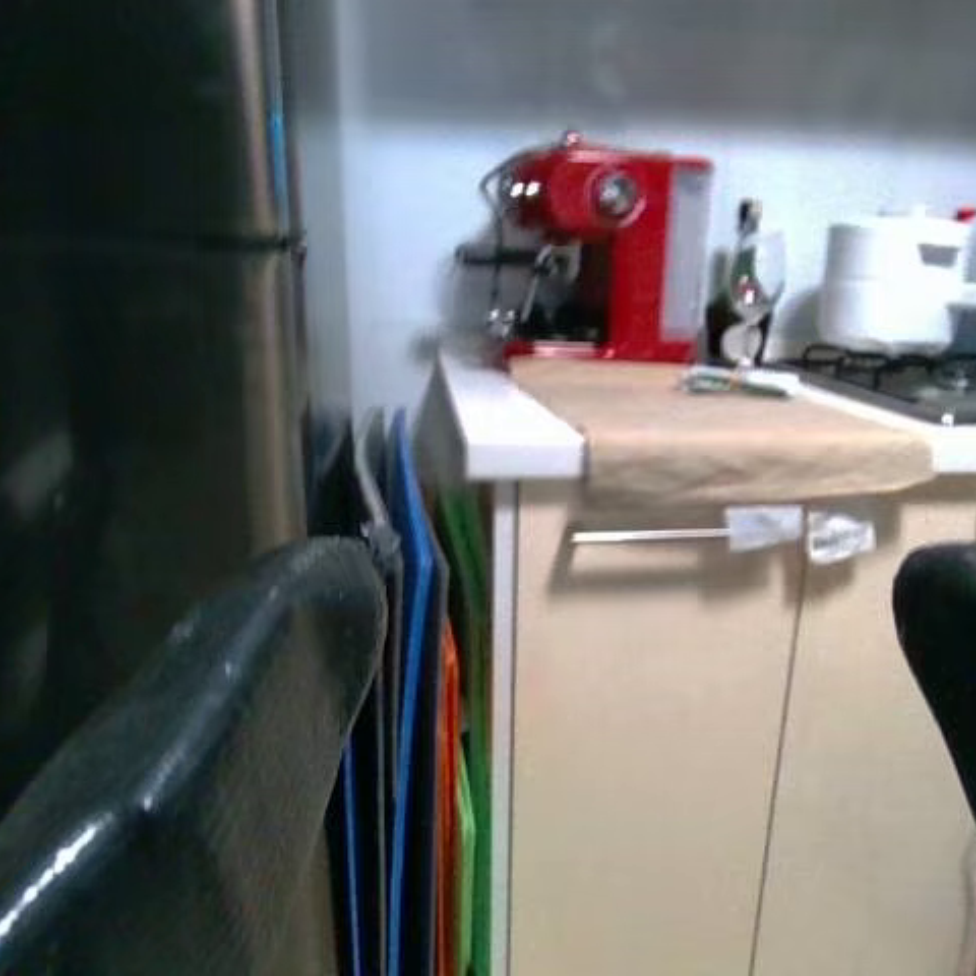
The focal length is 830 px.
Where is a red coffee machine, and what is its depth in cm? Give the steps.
Location: (615, 218)
Opposite edges: (579, 357), (588, 144)
Span in the image = sqrt((588 - 579)**2 + (357 - 144)**2) = 213 px
Physical span ~ 24.4 cm
Depth = focal length * physical span / span in the image = 830 * 24.4 / 213 = 95.1 cm
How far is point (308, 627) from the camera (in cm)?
7.9
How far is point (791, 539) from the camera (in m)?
0.748
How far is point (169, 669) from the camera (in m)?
0.067
